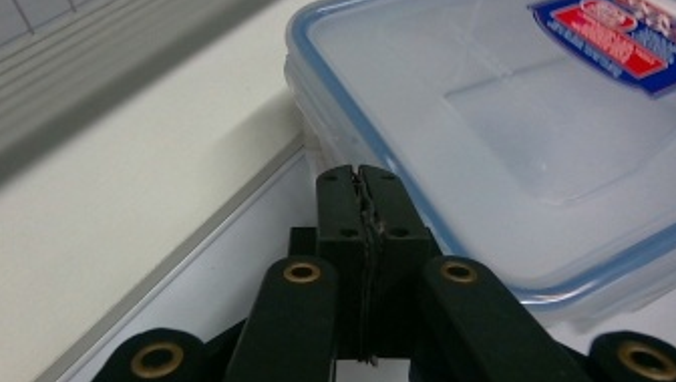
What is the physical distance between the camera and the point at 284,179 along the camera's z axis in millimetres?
180

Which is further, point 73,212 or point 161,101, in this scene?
point 161,101

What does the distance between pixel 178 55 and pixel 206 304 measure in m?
0.13

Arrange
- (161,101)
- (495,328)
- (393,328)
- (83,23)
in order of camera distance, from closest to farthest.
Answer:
(495,328) < (393,328) < (161,101) < (83,23)

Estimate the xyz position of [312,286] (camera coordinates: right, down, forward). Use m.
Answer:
(-0.004, 0.015, 0.070)

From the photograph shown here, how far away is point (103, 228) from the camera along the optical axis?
0.512ft

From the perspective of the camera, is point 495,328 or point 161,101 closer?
point 495,328

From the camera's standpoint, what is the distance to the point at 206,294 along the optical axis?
0.15 meters

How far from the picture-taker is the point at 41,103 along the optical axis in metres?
0.19

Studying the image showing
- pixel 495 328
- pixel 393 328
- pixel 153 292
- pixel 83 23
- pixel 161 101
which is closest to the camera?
pixel 495 328

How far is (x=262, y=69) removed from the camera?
0.695 feet

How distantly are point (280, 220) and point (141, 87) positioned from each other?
0.10 meters

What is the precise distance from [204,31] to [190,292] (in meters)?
0.14

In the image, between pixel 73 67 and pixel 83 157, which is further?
pixel 73 67

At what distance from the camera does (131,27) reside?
227mm

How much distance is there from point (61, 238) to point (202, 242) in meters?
0.05

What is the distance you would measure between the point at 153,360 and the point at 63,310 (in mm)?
103

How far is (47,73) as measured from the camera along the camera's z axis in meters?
0.20

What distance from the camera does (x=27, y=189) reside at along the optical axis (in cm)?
16.3

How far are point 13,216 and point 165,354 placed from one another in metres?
0.14

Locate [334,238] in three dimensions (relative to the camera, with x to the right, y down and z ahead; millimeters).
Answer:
(-1, 9, 80)

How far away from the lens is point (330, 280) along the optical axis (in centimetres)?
7.1

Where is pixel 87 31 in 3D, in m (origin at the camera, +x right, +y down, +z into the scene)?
(-0.134, -0.085, 0.224)
